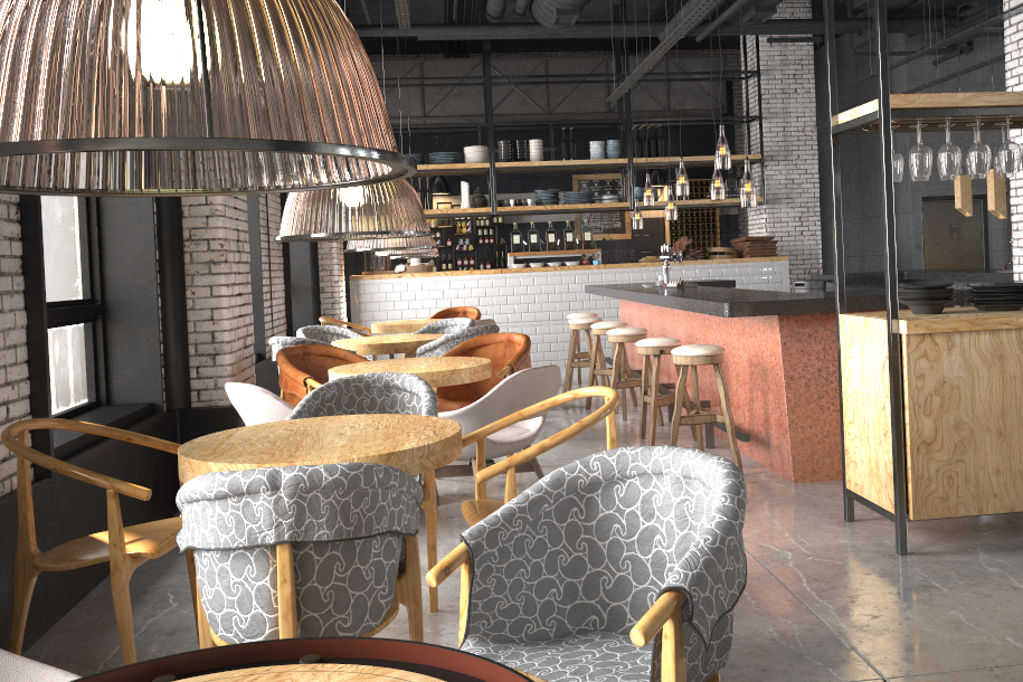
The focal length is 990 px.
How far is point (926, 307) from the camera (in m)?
4.646
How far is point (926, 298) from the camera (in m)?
4.642
